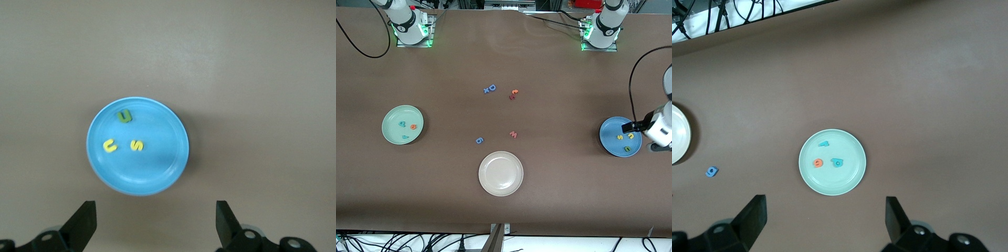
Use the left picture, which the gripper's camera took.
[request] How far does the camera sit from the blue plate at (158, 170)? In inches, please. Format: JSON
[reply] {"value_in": 16.4}
